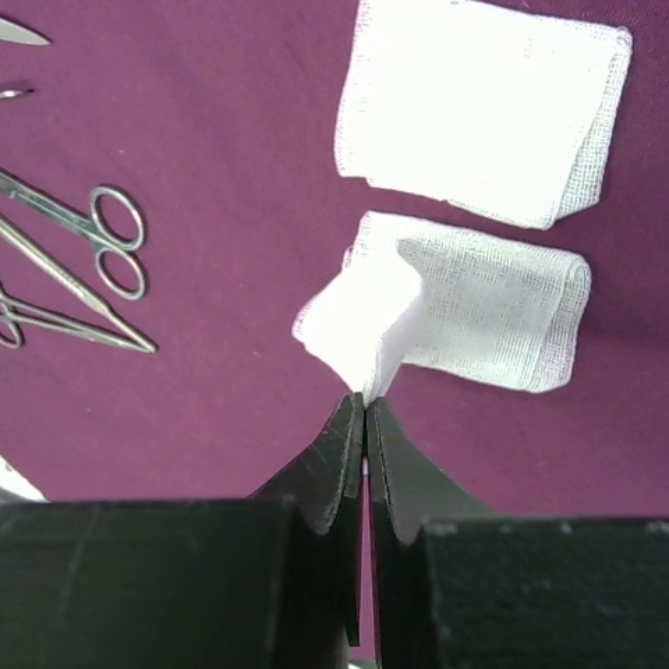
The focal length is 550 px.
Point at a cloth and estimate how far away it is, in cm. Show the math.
Position in the image: (478, 105)
Edge pixels: (346, 82), (611, 135)
Apparent size = √((611 − 346)² + (135 − 82)²) = 270 px
True size ≈ 7.0 cm
Depth = focal length × true size / apparent size = 550 × 7.0 / 270 = 14.3 cm
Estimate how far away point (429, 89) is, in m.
0.14
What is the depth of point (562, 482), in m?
0.19
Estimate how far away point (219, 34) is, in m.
0.16
